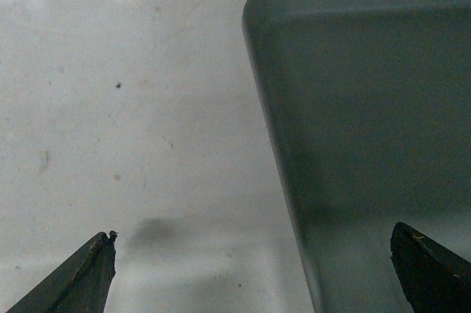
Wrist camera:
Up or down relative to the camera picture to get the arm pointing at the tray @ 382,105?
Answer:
up
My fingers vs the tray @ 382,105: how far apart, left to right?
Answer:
right by 6.2 cm
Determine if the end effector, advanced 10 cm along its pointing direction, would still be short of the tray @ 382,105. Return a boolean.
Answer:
false
